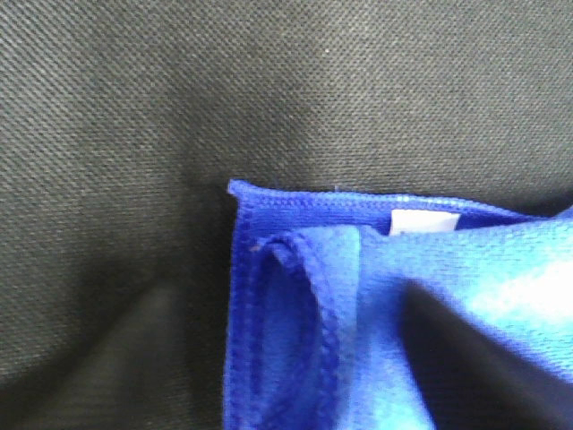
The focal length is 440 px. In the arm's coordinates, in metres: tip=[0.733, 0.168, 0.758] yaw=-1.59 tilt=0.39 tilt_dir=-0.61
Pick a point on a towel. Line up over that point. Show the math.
Towel: at (403, 313)
Spot straight below the gripper: (284, 311)
Offset right in the picture ≈ 0.031 m
Offset up in the picture ≈ 0.001 m
Picture right, in the arm's axes = (cos(yaw), sin(yaw)) = (cos(-1.59), sin(-1.59)) = (-0.019, -1.000)
Picture up, in the arm's axes = (-sin(yaw), cos(yaw)) = (1.000, -0.019)
Move = offset right * picture right + offset up * picture up = 0.031 * (-0.019, -1.000) + 0.001 * (1.000, -0.019) = (0.000, -0.031) m
Goal = tip + move = (0.733, 0.168) + (0.000, -0.031) = (0.733, 0.137) m
Length of the move = sqrt(0.000^2 + (-0.031)^2) = 0.031 m
Lined up to begin with (within 0.02 m)? 0.031 >= 0.02, so no
